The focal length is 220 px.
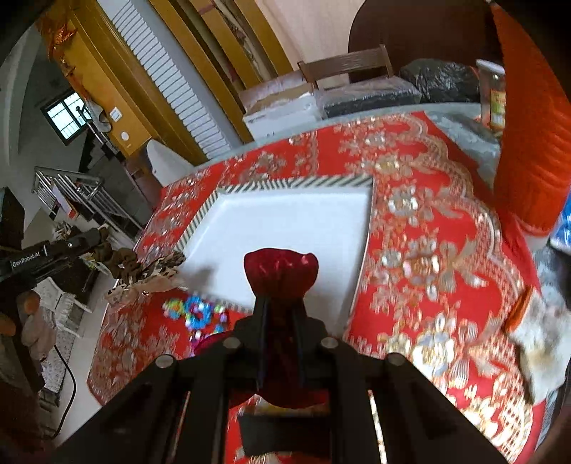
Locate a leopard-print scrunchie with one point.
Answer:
[157,271]

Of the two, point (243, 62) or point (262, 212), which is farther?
point (243, 62)

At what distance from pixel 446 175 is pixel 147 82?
137.7 cm

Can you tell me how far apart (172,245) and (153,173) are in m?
0.97

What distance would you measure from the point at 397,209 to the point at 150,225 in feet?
2.17

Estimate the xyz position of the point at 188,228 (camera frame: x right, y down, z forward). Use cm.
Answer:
(-17.0, -3.1, 40.5)

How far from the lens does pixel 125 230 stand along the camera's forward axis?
2.09m

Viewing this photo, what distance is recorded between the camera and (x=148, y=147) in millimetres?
1013

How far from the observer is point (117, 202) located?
190.4 cm

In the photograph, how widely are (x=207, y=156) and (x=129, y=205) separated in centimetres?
176.9

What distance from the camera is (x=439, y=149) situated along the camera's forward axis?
11.65 inches

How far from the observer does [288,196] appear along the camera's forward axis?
0.38 meters

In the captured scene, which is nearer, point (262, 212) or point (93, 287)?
point (262, 212)

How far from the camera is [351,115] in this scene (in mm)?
507

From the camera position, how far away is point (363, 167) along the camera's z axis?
0.35 metres

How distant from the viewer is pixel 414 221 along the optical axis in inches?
9.72

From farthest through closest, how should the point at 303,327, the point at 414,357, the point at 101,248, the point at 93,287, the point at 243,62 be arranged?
the point at 93,287 → the point at 243,62 → the point at 101,248 → the point at 414,357 → the point at 303,327

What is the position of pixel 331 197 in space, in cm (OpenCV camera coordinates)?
(8.8, -7.4, 33.2)

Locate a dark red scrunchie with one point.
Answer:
(280, 270)
